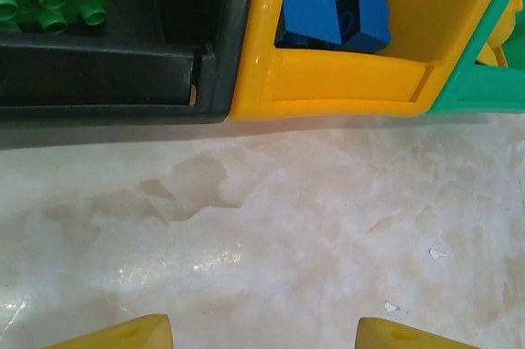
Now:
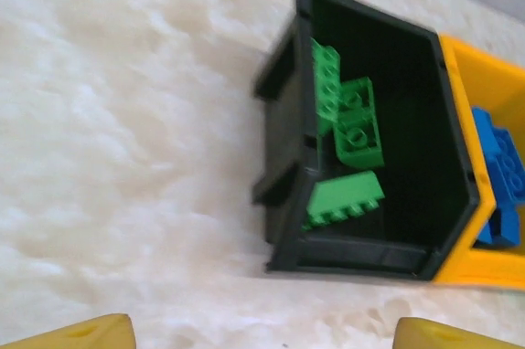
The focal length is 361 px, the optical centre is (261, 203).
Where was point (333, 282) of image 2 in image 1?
[64, 147]
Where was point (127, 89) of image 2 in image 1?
out of view
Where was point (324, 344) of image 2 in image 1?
[49, 254]
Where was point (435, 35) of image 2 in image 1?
out of view
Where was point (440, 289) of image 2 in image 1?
[275, 131]
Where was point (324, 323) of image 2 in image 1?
[47, 220]
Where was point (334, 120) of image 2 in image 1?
out of view
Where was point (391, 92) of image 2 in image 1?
out of view
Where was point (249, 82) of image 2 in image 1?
out of view
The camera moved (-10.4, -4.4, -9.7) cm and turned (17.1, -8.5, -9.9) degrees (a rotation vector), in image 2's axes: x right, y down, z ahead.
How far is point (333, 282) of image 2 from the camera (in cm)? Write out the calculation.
Match in image 1: (64, 147)
Lens distortion: small
Corrected for the turn = (64, 147) rotated by (-17.1, 8.5, 9.9) degrees = (133, 229)
Disparity in x = 133 − 333 = -200 px
Pixels from centre = 133 − 261 = -128 px
Depth = (focal length × move right − pixels from centre × move ahead) ÷ disparity = (361 × (-10.4) − (-128) × (-9.7)) ÷ (-200) = (-3754.4 − 1241.6) ÷ (-200) = -4996 ÷ (-200) = 25.0 cm
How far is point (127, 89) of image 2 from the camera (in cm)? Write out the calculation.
Match in image 1: out of view, so can't triangulate
Depth by eye ≈ 24.2 cm
